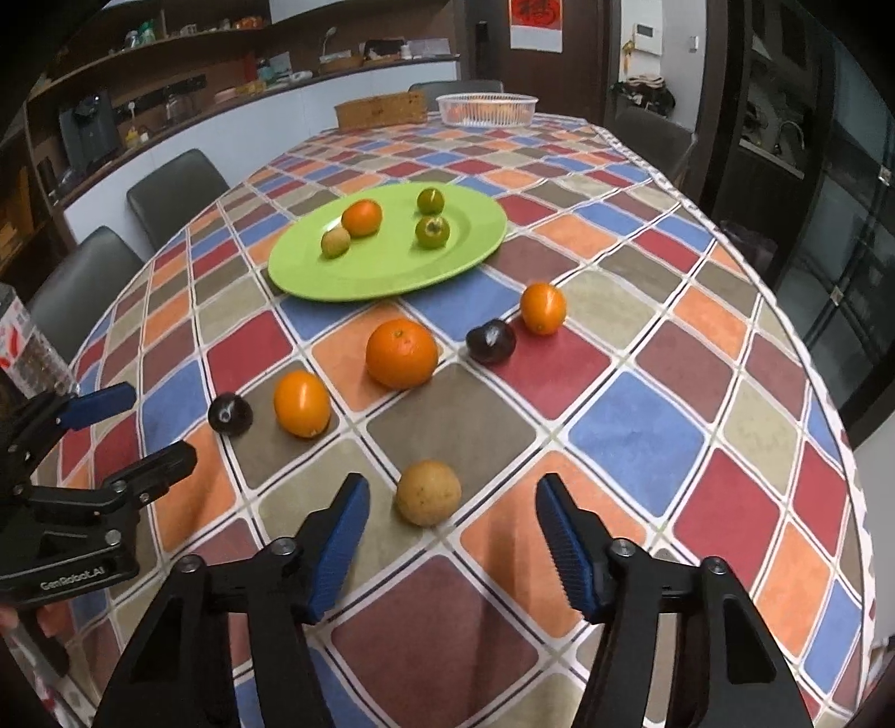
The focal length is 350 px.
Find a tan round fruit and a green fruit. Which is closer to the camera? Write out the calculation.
Tan round fruit: pixel (430, 491), depth ≈ 13.8 cm
Green fruit: pixel (433, 231), depth ≈ 26.5 cm
Comparison: 13.8 < 26.5
Closer to the camera: tan round fruit
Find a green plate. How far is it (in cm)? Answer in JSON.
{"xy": [384, 264], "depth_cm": 27.2}
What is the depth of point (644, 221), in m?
0.330
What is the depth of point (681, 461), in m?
0.159
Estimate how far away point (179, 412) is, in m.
0.197
